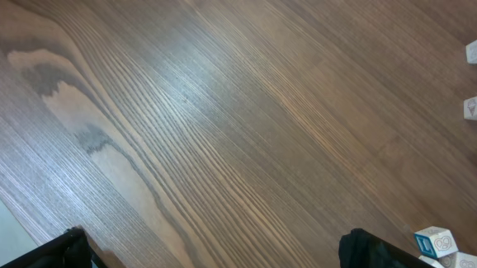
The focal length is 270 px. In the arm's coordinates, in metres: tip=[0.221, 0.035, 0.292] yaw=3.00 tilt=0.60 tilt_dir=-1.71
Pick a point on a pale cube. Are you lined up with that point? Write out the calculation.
Pale cube: at (434, 238)
Spot straight below the gripper: (219, 201)
Offset right in the picture ≈ 0.291 m
Offset up in the picture ≈ -0.047 m
Picture right, in the arm's axes = (cos(yaw), sin(yaw)) = (cos(3.00), sin(3.00)) = (-0.990, 0.141)
Picture up, in the arm's axes = (-sin(yaw), cos(yaw)) = (-0.141, -0.990)
Move = offset right × picture right + offset up × picture up = 0.291 × (-0.990, 0.141) + (-0.047) × (-0.141, -0.990) = (-0.281, 0.088) m
Target = tip + move = (0.221, 0.035) + (-0.281, 0.088) = (-0.060, 0.123) m
Distance to move = √((-0.281)² + 0.088²) = 0.294 m
Lined up (within 0.02 m)? 0.294 ≥ 0.02, so no
